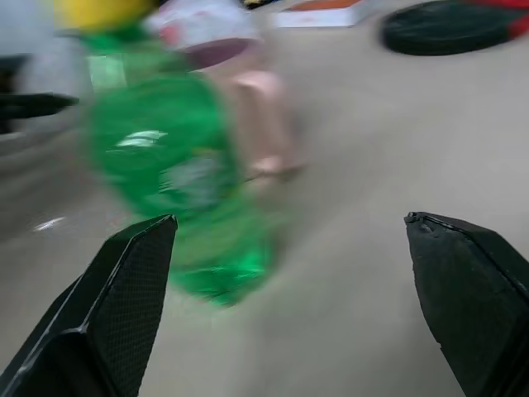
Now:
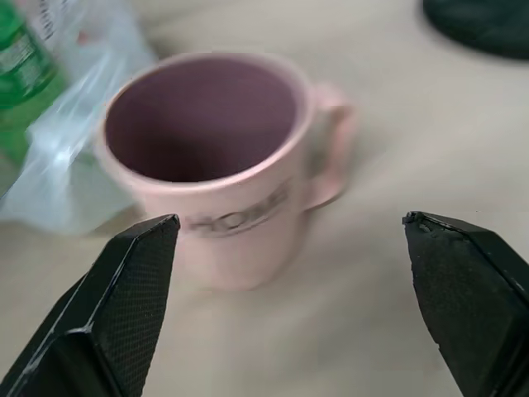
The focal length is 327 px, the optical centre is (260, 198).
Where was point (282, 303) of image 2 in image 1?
[300, 196]
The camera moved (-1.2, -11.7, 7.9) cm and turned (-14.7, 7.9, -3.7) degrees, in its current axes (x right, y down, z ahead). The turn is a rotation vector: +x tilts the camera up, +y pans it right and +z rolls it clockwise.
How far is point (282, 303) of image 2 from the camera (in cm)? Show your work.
Match in image 1: (300, 196)
Lens distortion: small
With the camera's turn undone = (300, 196) rotated by (14.7, -7.9, 3.7) degrees = (258, 112)
Shift in y = 112 − 303 = -191 px
Pixels from centre = 112 − 198 = -86 px
Depth = (focal length × move down − pixels from centre × move ahead) / shift = (327 × (-11.7) − (-86) × 7.9) / (-191) = (-3825.9 − (-679.4)) / (-191) = -3146.5 / (-191) = 16.5 cm
